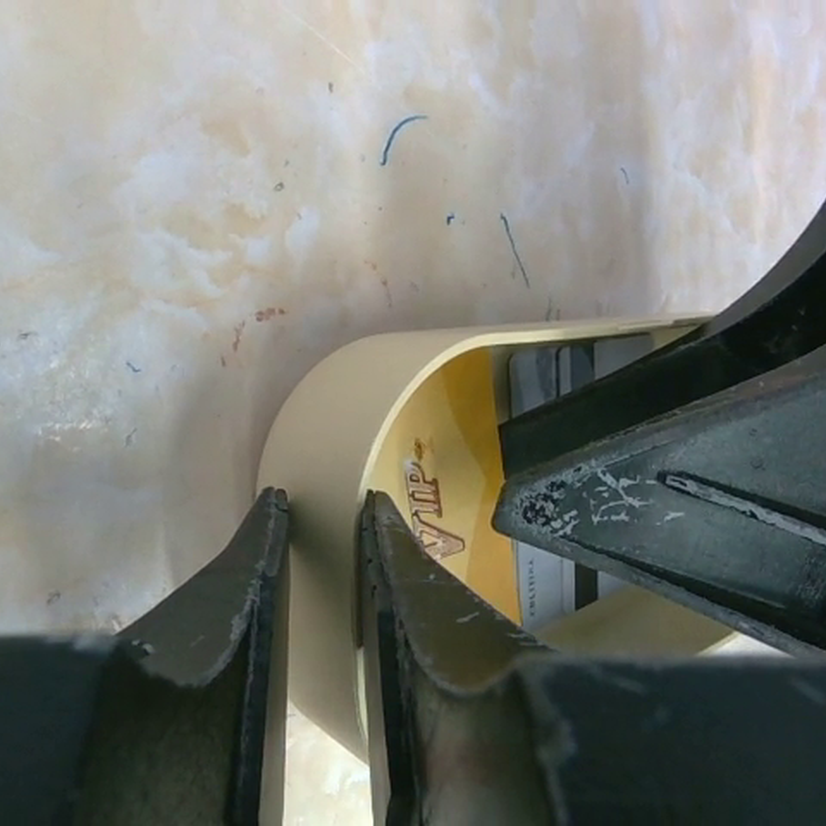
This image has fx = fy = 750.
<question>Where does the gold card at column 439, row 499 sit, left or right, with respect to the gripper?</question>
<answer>right</answer>
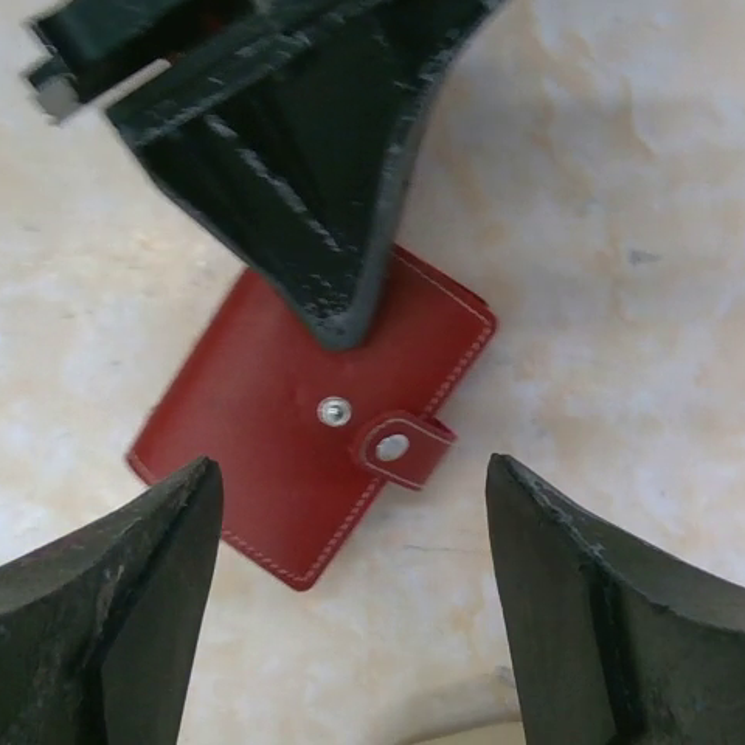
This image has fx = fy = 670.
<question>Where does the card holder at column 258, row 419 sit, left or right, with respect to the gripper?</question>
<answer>left</answer>
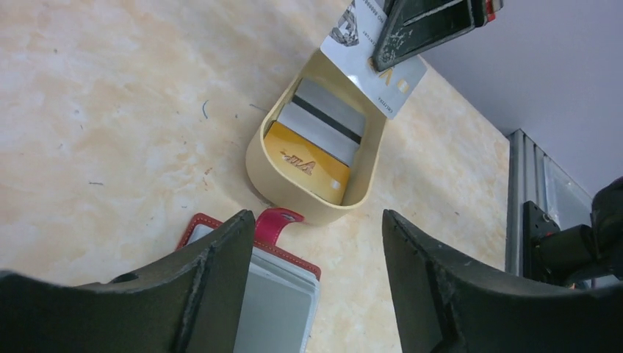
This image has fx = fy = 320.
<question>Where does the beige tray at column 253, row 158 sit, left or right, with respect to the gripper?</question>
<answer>left</answer>
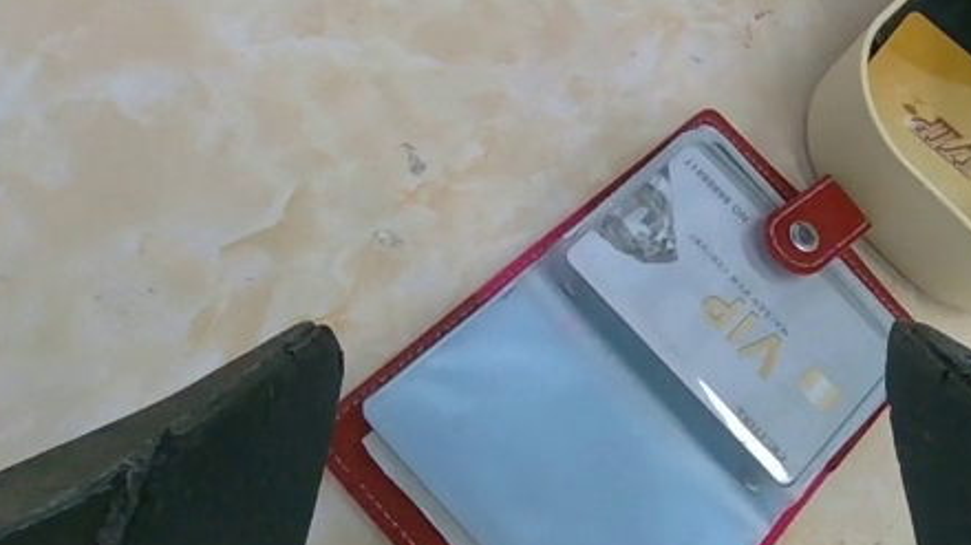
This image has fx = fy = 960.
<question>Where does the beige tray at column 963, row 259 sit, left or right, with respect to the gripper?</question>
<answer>right</answer>
